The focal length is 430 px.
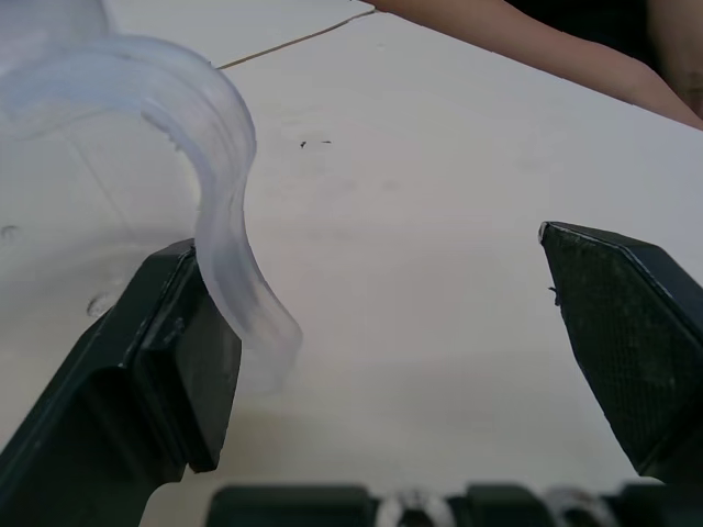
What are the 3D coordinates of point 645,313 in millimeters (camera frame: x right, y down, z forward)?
(44, 8, 64)

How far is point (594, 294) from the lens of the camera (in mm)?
77

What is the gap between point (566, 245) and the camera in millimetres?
88

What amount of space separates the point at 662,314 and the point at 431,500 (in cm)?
4.2

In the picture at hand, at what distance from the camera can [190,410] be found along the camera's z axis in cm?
6.2

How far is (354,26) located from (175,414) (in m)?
0.341

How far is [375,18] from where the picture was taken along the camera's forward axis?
346 mm

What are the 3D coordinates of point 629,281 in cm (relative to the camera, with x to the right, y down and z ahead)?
(4.4, 0.3, 6.7)

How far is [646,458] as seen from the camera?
65 mm

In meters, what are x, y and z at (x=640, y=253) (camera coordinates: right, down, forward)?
(0.047, -0.001, 0.070)

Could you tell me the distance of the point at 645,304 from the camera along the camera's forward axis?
6.4 centimetres

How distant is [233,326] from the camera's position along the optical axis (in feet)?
0.248

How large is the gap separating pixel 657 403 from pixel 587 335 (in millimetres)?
19

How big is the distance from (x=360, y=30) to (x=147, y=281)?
319mm

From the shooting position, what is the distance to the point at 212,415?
0.226ft

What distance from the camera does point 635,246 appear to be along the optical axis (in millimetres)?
72

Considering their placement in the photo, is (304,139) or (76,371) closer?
(76,371)
